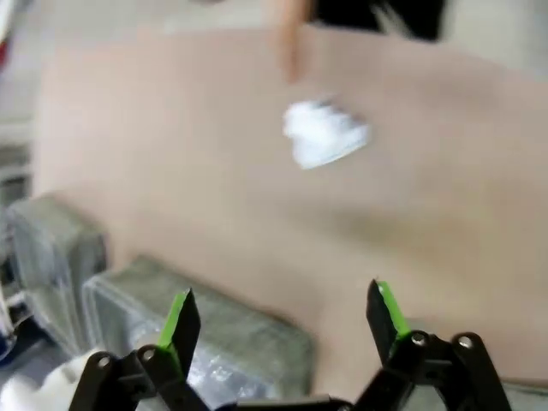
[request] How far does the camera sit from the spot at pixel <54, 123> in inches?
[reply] 19.7
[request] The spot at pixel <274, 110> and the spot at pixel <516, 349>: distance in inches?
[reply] 12.9
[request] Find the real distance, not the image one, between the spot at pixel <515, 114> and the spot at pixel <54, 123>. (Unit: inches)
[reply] 27.8
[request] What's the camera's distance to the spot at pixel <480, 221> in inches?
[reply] 8.4
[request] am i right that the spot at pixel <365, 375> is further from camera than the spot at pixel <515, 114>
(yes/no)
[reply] yes
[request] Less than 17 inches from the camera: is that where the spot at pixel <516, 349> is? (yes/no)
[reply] yes
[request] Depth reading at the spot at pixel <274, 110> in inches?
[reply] 11.1
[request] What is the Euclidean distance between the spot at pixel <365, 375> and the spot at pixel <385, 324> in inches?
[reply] 8.7
